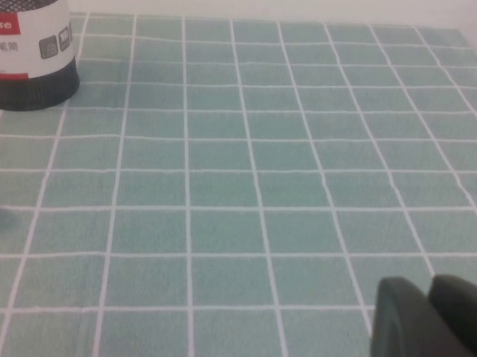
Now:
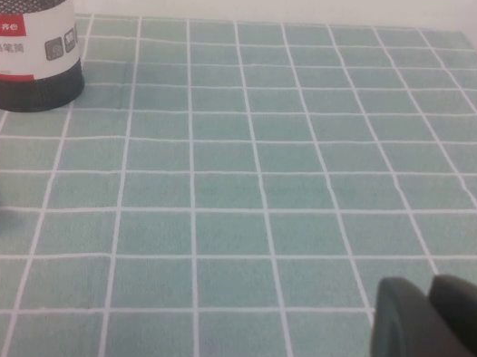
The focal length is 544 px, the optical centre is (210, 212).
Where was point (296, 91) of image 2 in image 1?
[292, 90]
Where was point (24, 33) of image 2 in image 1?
[18, 32]
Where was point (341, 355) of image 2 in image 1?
[336, 353]
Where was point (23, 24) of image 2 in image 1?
[17, 22]
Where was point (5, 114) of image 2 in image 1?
[0, 113]
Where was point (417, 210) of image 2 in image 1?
[412, 208]
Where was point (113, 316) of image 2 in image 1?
[108, 315]
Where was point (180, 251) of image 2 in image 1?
[175, 249]
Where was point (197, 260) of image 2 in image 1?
[192, 258]
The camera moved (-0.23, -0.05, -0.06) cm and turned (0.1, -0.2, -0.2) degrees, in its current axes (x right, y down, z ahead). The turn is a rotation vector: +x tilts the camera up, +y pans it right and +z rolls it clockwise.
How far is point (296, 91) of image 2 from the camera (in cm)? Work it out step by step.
Same point in image 1: (292, 90)
Lens distortion: small
Without the rotation = (292, 90) rotated by (-0.1, 0.2, 0.2) degrees = (294, 91)
Parallax in x = 294 − 296 = -2 px, too small to triangulate
Depth by eye ≈ 52.3 cm
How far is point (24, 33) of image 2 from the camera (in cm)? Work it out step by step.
Same point in image 1: (18, 32)
Lens distortion: small
Without the rotation = (18, 32) rotated by (-0.1, 0.2, 0.2) degrees = (21, 33)
Parallax in x = 21 − 24 = -3 px, too small to triangulate
Depth by eye ≈ 40.9 cm
